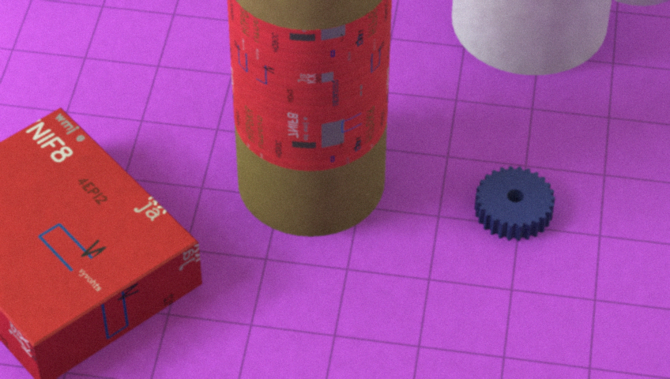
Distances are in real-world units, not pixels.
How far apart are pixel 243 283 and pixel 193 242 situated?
0.108 ft

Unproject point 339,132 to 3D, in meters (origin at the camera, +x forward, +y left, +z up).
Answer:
(0.676, -0.002, 0.021)

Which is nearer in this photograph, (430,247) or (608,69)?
(430,247)

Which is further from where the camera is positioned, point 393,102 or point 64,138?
point 393,102

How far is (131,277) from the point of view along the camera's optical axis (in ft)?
2.21

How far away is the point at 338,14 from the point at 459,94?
0.498 feet

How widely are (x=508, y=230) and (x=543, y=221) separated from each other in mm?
14

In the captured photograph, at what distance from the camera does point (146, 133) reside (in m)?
0.76

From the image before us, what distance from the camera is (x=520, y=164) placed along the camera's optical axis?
74.5 centimetres

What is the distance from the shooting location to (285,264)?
0.71 m

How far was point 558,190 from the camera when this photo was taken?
28.99 inches

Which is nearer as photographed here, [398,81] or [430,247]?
[430,247]

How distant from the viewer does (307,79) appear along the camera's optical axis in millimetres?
651

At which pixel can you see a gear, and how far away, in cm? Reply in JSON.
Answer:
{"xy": [514, 203], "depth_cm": 72.0}

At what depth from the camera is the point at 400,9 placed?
2.637 feet

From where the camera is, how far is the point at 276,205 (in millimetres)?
710

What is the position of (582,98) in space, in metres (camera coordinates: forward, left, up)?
(0.769, -0.105, 0.039)

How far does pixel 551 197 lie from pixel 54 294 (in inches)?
7.89
